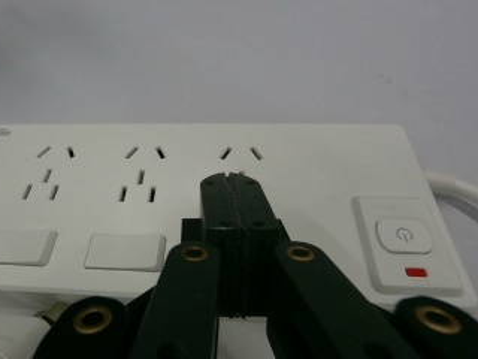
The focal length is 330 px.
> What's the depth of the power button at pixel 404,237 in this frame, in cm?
Approximately 11.5 centimeters
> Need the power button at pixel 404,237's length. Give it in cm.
Approximately 1.8 centimeters
